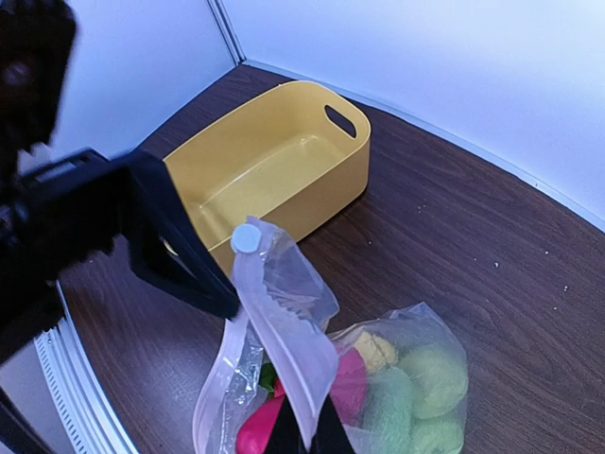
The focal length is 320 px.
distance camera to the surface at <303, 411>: 72 mm
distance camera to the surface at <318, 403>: 75 mm
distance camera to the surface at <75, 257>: 124 mm
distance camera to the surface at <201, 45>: 756 mm
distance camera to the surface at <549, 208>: 400 mm
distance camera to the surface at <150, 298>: 474 mm
